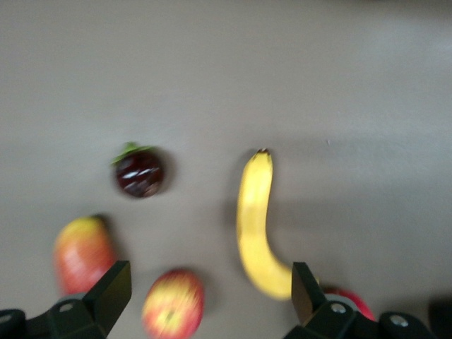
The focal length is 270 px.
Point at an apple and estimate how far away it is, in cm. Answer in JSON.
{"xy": [173, 303], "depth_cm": 30.2}
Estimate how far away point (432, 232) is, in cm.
35.2
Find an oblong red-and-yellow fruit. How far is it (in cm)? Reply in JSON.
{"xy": [82, 252], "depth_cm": 31.3}
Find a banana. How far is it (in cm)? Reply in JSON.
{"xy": [257, 226], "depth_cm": 32.0}
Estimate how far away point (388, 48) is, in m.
0.33
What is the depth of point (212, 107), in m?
0.34
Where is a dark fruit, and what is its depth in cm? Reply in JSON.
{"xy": [139, 171], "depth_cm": 30.5}
